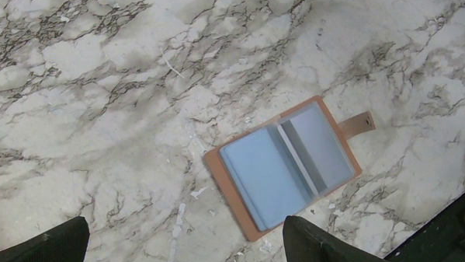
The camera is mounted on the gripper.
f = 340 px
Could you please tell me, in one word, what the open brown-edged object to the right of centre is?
Wallet

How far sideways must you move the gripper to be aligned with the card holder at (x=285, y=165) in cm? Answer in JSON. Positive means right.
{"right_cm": 9.7}

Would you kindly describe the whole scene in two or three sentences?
An open, brown-edged card holder with clear or pale bluish sleeves and a strap lies on a white surface with grey and brown marble veining. Two dark gripper fingers reach in from the bottom edge, and another dark shape is visible in the lower right corner. The rest of the surface is mostly empty, apart from a few small pale marks or scraps.

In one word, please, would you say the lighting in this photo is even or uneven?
Even

